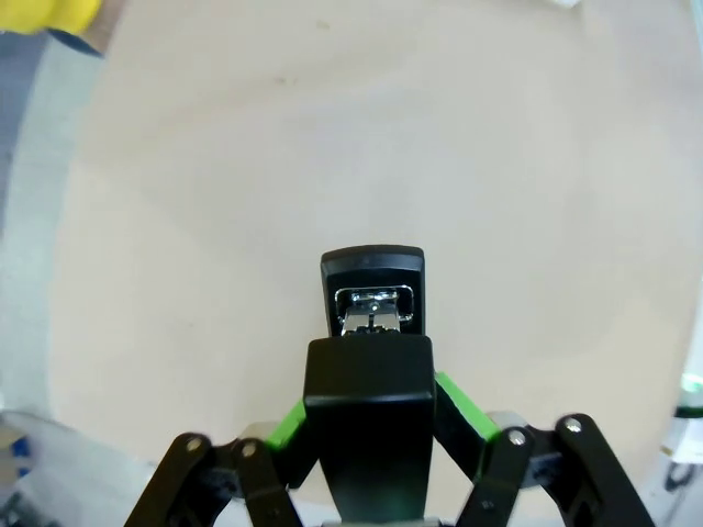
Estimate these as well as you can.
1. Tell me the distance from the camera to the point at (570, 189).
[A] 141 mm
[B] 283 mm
[B] 283 mm
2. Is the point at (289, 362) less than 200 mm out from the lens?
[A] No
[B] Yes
[A] No
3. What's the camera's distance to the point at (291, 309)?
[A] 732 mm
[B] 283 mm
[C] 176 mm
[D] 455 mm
[B] 283 mm
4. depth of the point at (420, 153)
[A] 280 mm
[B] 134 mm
[A] 280 mm
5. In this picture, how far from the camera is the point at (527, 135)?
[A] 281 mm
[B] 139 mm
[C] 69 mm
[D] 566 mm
[A] 281 mm
